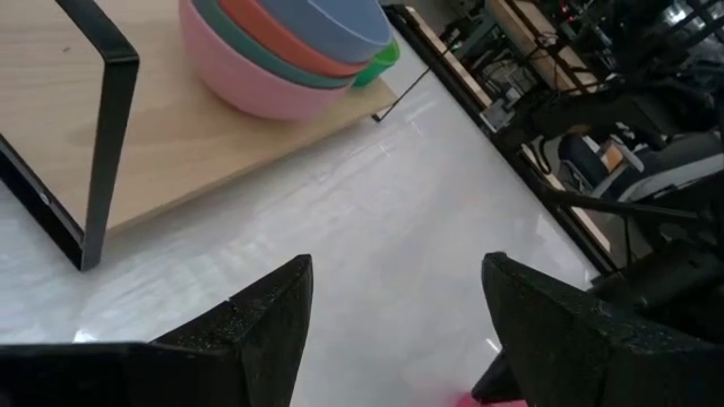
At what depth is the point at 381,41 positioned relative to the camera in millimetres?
286

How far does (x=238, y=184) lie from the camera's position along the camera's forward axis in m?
0.330

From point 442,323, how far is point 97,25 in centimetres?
37.8

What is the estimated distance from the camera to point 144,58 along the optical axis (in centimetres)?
28.0

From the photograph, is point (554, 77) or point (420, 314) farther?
point (554, 77)

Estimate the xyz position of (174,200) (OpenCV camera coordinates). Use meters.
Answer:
(-0.127, -0.004, 0.242)

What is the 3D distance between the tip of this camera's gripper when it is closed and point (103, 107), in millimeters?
116

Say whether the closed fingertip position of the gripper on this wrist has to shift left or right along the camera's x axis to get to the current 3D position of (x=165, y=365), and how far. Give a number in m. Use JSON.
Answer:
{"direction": "left", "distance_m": 0.032}

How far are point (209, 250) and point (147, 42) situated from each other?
0.570 ft

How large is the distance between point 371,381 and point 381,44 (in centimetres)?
27.1

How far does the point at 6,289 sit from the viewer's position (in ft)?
0.666

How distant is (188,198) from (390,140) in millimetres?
325

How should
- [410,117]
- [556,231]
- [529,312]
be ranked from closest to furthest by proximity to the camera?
[529,312]
[410,117]
[556,231]

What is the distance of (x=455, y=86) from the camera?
0.758 metres

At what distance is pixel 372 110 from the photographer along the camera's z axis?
0.443m

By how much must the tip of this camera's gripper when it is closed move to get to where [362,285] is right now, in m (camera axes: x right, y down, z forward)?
(-0.013, 0.058, 0.249)

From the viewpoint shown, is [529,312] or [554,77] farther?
[554,77]

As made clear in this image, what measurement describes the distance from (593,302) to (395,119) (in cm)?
51.0

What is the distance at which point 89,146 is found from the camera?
225 millimetres

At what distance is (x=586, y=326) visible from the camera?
0.063 m

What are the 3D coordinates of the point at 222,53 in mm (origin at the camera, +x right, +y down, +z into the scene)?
(-97, -103, 246)

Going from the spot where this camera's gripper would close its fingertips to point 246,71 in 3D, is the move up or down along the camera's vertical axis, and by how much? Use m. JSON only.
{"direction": "up", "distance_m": 0.112}

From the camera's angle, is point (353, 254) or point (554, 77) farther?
point (554, 77)

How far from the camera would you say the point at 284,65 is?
0.801ft

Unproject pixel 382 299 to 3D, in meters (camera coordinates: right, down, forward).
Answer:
(0.017, 0.092, 0.365)

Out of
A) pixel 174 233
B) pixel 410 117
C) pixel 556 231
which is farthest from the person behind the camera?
pixel 556 231

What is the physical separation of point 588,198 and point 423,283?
50.5cm
